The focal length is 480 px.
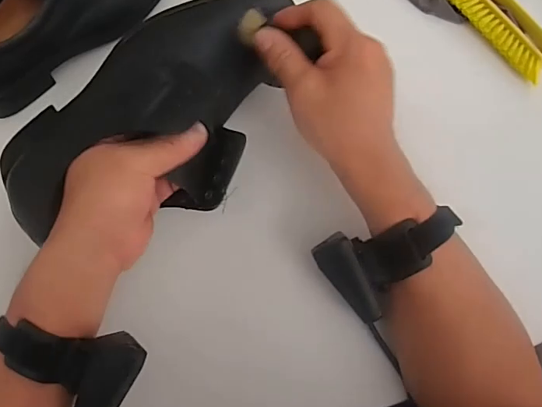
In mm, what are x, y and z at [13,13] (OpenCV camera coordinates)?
(-230, -181, 372)

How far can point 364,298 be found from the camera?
34.6 centimetres

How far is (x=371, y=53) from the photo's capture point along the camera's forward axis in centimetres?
30.6

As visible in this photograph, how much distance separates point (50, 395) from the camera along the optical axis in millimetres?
279

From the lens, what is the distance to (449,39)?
0.446 meters

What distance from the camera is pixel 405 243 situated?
314 millimetres

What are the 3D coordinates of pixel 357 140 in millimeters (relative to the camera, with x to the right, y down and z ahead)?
(58, -41, 310)

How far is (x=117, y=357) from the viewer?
294 millimetres

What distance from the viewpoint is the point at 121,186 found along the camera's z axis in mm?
291

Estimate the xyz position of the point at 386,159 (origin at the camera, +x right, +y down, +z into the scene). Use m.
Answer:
(0.078, -0.029, 0.316)

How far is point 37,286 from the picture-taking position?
0.280 meters

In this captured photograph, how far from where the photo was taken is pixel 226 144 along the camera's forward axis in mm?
378

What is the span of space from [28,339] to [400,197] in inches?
10.31
